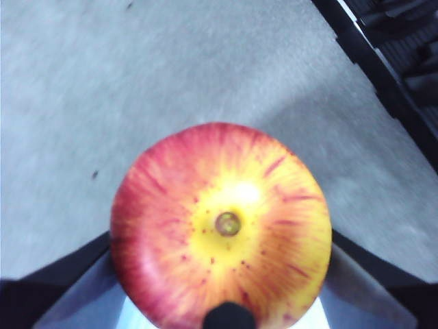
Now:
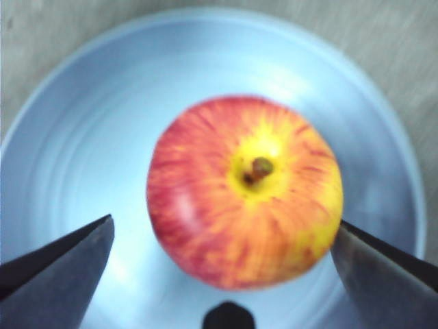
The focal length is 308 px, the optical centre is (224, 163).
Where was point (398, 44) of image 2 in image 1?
[412, 258]
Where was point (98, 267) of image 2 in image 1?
on the gripper
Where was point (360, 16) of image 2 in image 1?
[391, 228]
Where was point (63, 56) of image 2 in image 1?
hidden
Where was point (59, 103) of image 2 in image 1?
hidden
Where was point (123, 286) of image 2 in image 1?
out of view
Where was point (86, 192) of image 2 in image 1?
out of view
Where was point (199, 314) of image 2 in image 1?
out of view
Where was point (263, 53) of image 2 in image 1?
hidden
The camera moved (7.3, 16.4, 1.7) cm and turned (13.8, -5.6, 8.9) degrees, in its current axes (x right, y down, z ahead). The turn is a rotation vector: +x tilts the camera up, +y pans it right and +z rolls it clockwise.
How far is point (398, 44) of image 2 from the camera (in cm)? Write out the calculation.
Same point in image 1: (412, 258)
Lens distortion: small
Corrected for the turn = (412, 258) rotated by (-13.8, 5.6, -8.9) degrees = (501, 318)
Disparity in y = 318 − 44 = 274 px
Pixels from centre = 318 − 163 = 155 px
Depth = (focal length × move down − pixels from centre × move ahead) ÷ disparity = (308 × 16.4 − 155 × 1.7) ÷ 274 = (5051.2 − 263.5) ÷ 274 = 4787.7 ÷ 274 = 17.5 cm
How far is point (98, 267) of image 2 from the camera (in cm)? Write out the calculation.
Same point in image 1: it moves with the camera, so can't triangulate
Estimated depth ≈ 11.3 cm
